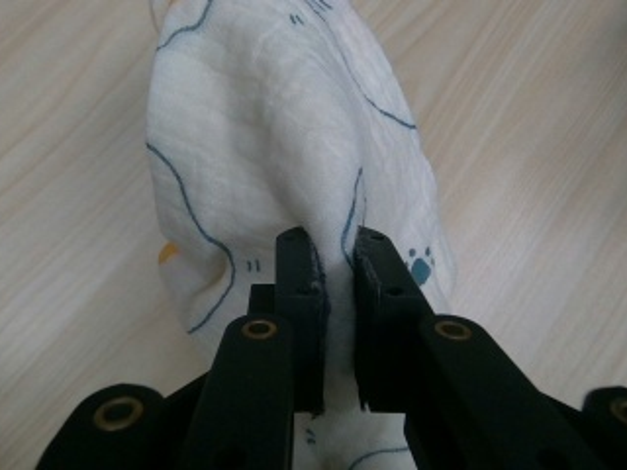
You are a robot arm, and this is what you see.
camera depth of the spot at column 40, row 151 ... 8 in.
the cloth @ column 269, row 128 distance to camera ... 4 in.
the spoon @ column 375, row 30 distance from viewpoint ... Not in view.
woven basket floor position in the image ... Woven basket floor not found.
